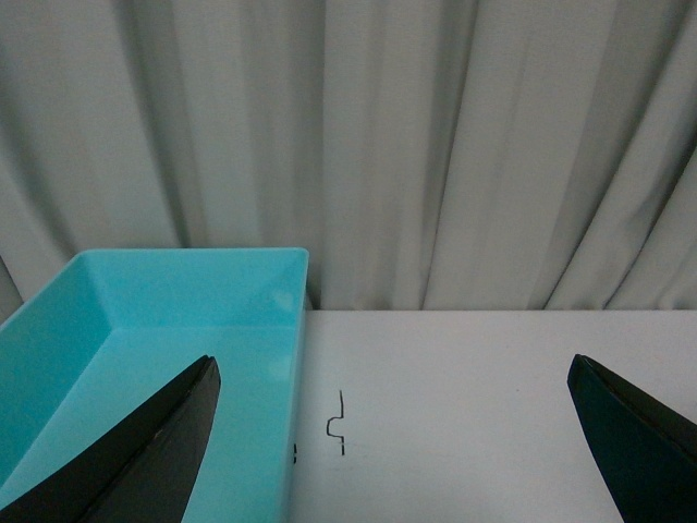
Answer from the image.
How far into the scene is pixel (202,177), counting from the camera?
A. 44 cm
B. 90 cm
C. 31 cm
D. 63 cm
A

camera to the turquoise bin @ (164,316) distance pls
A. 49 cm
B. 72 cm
A

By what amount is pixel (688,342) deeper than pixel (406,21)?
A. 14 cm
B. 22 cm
A

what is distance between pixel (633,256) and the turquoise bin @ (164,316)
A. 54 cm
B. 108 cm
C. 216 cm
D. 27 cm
A

